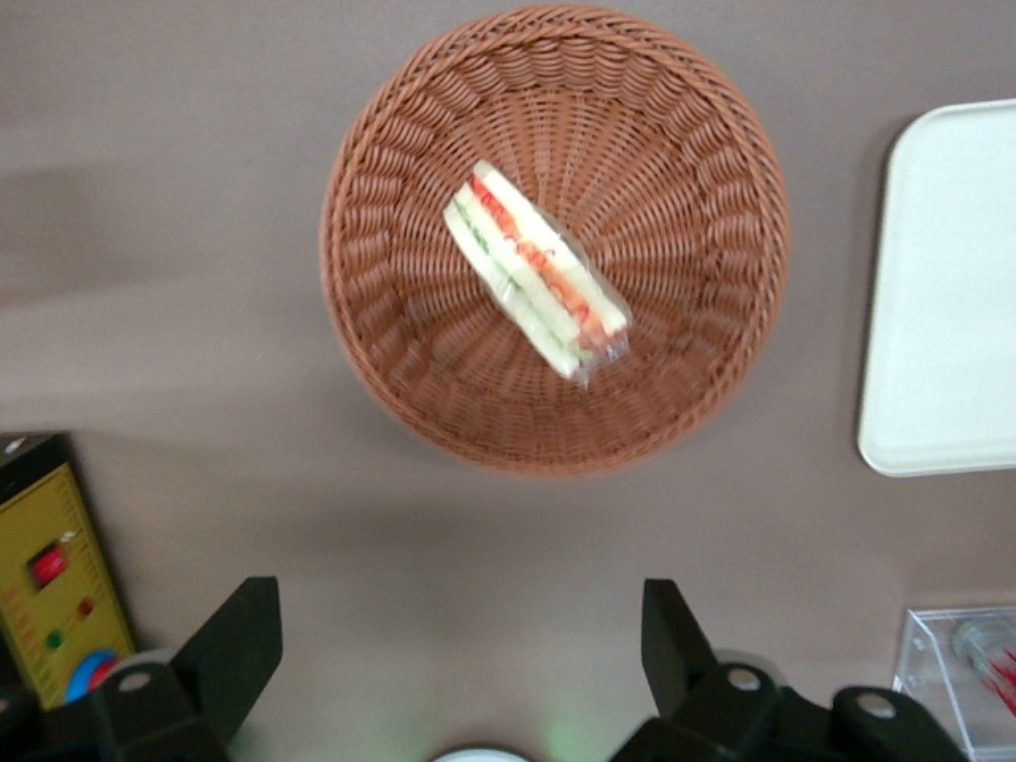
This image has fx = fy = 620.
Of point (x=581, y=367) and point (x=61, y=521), point (x=581, y=367) is higher.
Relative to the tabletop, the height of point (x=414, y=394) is 0.04 meters.
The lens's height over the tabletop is 0.44 meters.
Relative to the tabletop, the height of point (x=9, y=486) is 0.07 meters.
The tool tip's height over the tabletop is 0.31 meters.
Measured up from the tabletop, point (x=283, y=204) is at 0.00 meters.
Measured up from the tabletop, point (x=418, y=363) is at 0.02 meters.
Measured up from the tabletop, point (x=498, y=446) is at 0.05 meters.
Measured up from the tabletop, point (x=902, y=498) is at 0.00 meters.
